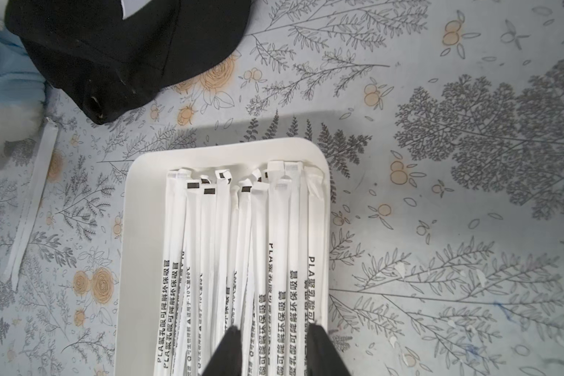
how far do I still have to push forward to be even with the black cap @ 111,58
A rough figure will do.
Roughly 19cm.
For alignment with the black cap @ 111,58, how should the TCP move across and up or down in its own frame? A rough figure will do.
Left by 15cm and up by 9cm.
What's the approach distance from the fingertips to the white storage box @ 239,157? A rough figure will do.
Roughly 13cm.
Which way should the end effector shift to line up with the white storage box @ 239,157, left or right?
Left.
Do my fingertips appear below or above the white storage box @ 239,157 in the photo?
Below.
